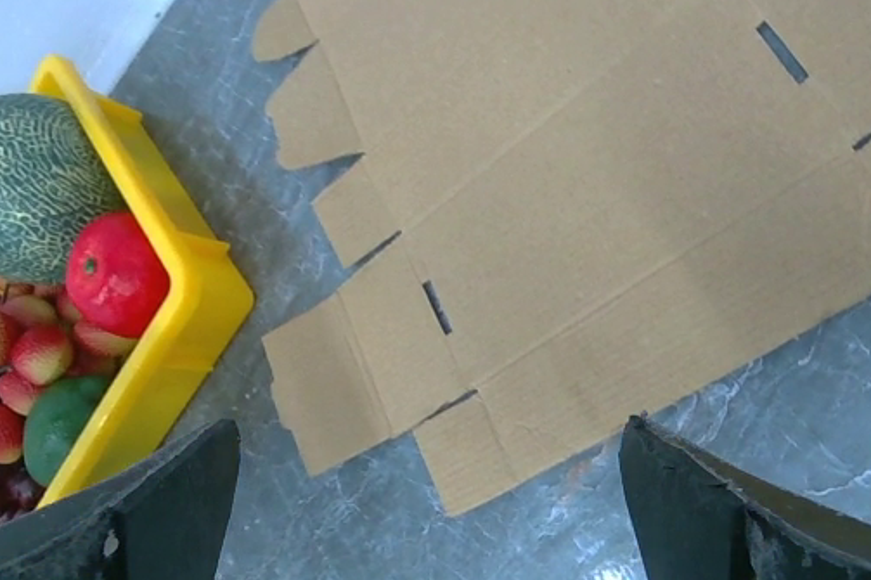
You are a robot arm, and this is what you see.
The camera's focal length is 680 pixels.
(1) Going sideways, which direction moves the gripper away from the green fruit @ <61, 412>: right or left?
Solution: Right
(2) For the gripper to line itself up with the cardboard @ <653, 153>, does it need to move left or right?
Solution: Right
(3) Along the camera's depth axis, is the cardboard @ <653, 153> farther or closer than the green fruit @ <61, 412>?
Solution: Closer
